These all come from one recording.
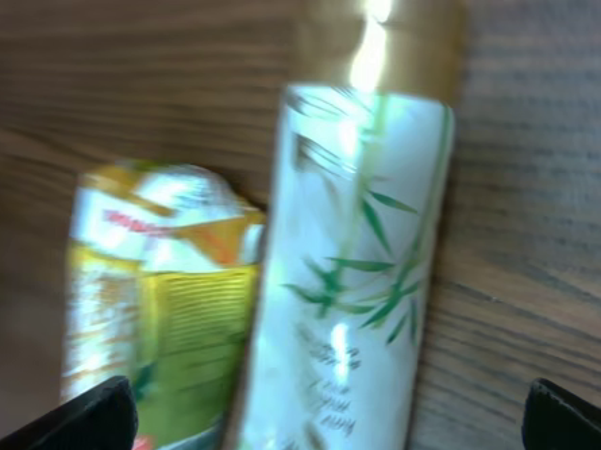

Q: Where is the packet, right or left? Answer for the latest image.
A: left
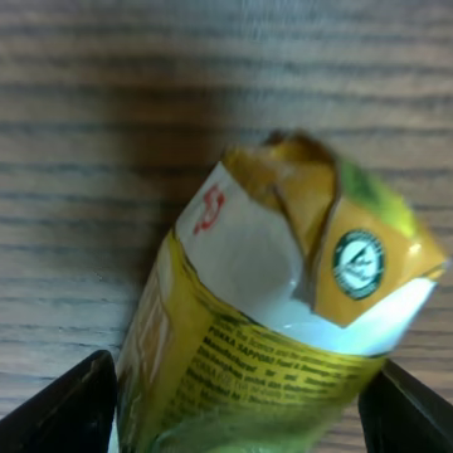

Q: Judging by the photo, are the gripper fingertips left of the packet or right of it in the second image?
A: left
